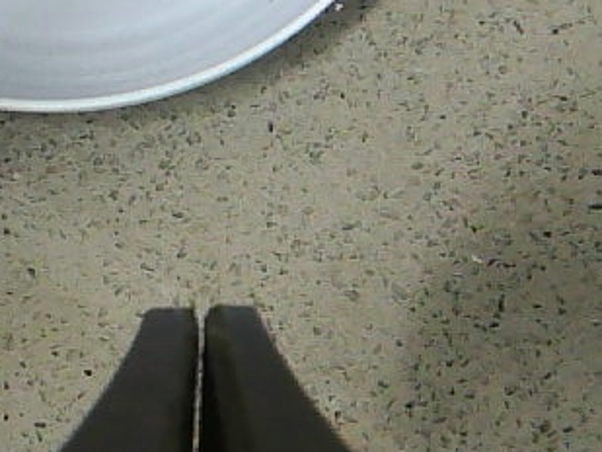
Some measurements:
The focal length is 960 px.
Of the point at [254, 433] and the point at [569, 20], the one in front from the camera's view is the point at [254, 433].
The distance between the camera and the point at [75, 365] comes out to 0.265 m.
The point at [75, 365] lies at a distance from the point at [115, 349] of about 0.012 m.
